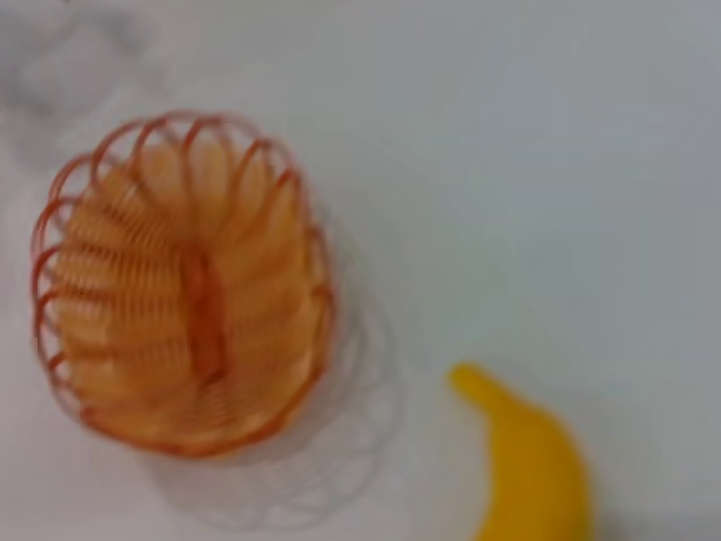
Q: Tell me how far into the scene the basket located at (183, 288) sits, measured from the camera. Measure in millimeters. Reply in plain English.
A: Maybe 373 millimeters.
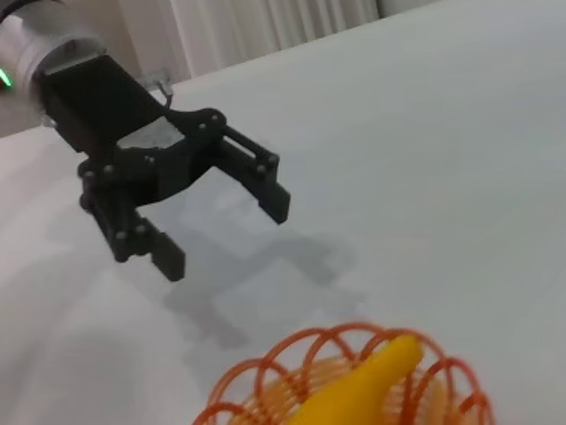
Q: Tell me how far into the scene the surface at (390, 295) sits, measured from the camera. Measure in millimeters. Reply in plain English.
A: Maybe 496 millimeters.
